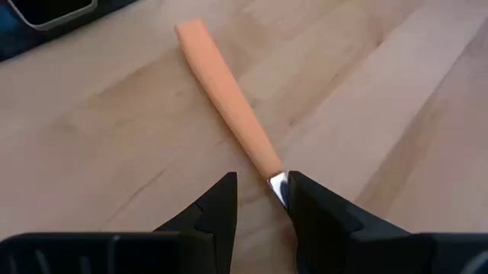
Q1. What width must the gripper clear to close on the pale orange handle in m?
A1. 0.016 metres

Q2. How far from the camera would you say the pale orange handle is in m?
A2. 0.140 metres

